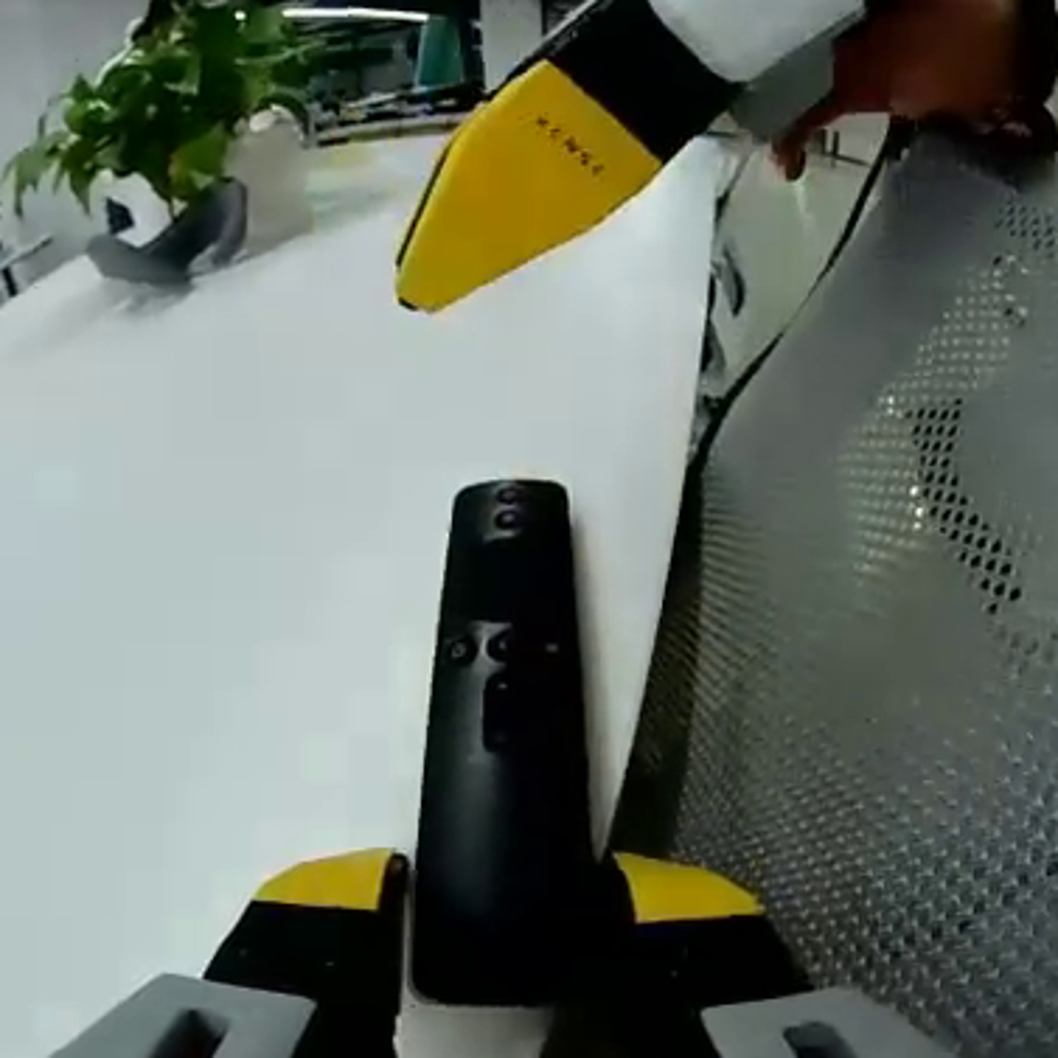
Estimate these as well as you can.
- Does the black remote control fit in 20 millimeters of space side to side?
= Nope.
